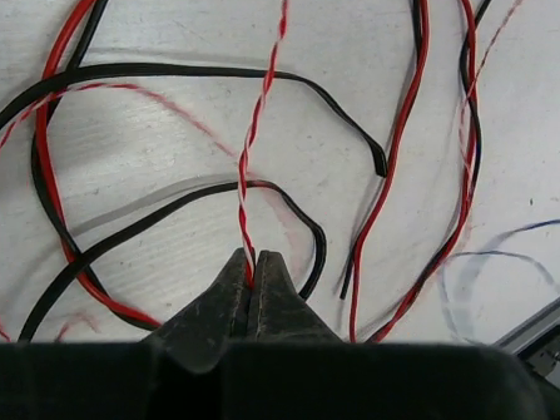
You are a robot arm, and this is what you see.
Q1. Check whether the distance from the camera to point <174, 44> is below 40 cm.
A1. yes

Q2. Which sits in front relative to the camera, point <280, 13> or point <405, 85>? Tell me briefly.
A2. Of point <280, 13> and point <405, 85>, the camera is closer to point <280, 13>.

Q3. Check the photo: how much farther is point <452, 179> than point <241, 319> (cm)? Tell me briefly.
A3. Subtracting the depth of point <241, 319> from that of point <452, 179> gives 22.6 cm.

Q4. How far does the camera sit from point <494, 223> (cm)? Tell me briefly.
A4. From the lens, point <494, 223> is about 37.4 cm away.

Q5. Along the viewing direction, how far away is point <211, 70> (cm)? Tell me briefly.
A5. The z-distance from the camera to point <211, 70> is 19.1 cm.

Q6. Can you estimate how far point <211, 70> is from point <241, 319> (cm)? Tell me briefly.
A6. The estimated distance from point <211, 70> to point <241, 319> is 12.6 cm.

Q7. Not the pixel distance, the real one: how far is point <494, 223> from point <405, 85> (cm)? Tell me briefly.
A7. Point <494, 223> and point <405, 85> are 17.0 cm apart.

